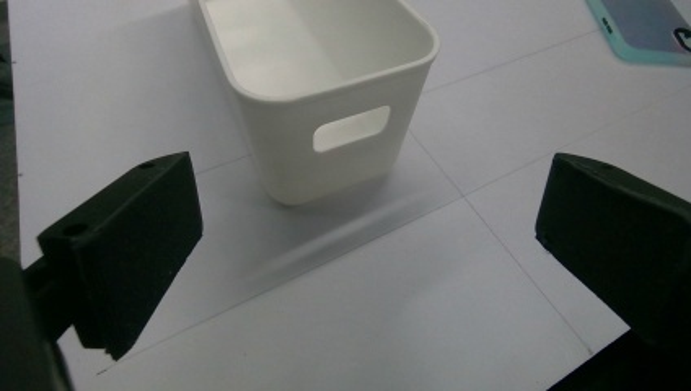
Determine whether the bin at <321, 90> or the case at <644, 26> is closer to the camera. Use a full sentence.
Of the bin at <321, 90> and the case at <644, 26>, nearest the camera position is the bin.
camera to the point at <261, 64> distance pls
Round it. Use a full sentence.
From where the picture was taken, the point at <261, 64> is about 0.29 metres away.
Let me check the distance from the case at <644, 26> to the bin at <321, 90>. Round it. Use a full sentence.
The segment joining the case at <644, 26> and the bin at <321, 90> has a length of 0.38 metres.
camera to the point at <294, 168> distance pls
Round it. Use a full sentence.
The camera is separated from the point at <294, 168> by 0.18 metres.
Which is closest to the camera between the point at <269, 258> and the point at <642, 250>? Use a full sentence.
The point at <269, 258> and the point at <642, 250> differ in depth, and the closer of them is the point at <642, 250>.
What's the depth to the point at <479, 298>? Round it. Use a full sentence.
The distance from the camera to the point at <479, 298> is 0.19 metres.
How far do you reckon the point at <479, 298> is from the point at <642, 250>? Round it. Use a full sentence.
Taking depth into account, the point at <479, 298> and the point at <642, 250> are 0.14 metres apart.
